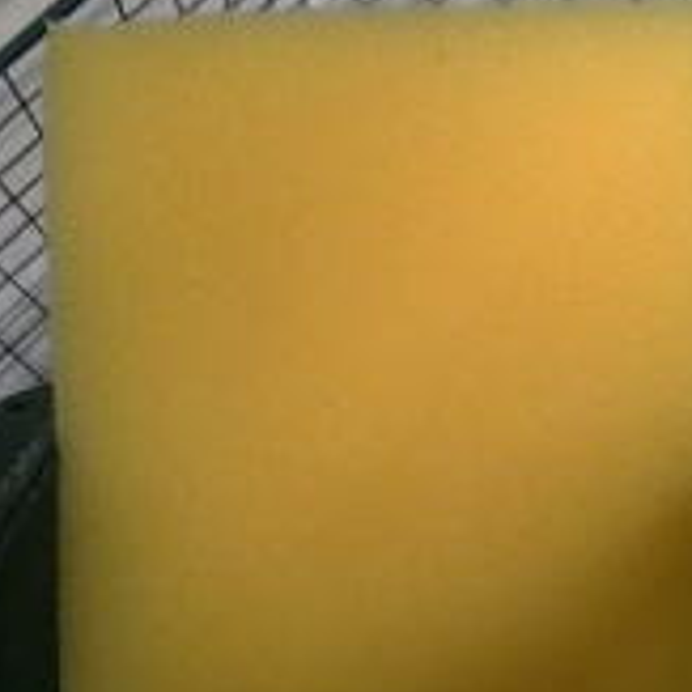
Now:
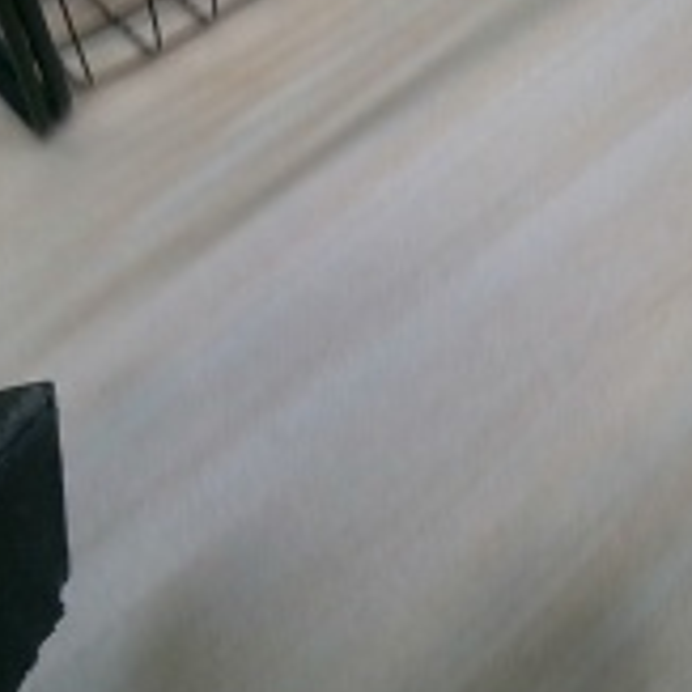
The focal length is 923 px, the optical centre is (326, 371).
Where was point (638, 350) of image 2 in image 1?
out of view
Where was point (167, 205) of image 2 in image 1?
out of view
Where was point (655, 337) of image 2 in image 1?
out of view
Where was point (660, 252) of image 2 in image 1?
out of view
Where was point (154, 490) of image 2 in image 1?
out of view
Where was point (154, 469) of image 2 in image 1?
out of view
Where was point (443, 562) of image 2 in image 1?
out of view
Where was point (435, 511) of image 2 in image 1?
out of view
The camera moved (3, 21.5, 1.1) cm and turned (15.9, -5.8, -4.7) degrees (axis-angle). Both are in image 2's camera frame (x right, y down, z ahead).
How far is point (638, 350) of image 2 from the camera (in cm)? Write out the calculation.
Match in image 1: out of view, so can't triangulate
Depth ≈ 13.6 cm
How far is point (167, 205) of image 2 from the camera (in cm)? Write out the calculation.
Match in image 1: out of view, so can't triangulate
Depth ≈ 15.0 cm
